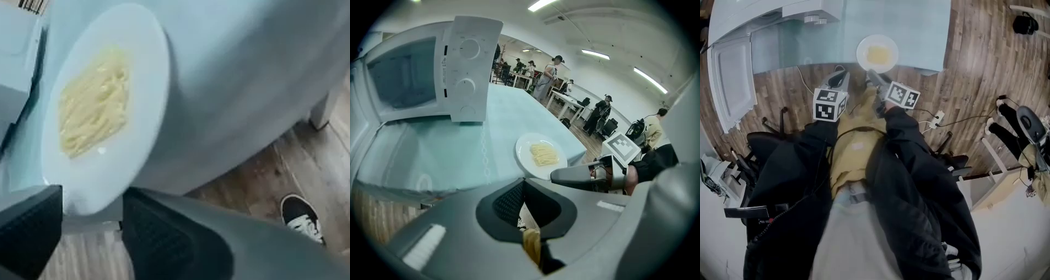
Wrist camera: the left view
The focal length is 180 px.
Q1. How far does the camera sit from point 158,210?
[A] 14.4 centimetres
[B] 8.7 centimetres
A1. B

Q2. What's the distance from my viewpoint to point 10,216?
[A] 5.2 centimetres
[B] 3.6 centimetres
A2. A

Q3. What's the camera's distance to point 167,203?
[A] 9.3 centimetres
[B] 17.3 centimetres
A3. A

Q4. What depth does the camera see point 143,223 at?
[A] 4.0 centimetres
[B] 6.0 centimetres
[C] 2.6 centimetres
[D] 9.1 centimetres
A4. D

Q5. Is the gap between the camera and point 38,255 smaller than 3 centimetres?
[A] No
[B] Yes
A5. A

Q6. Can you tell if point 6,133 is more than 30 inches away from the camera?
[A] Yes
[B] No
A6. B

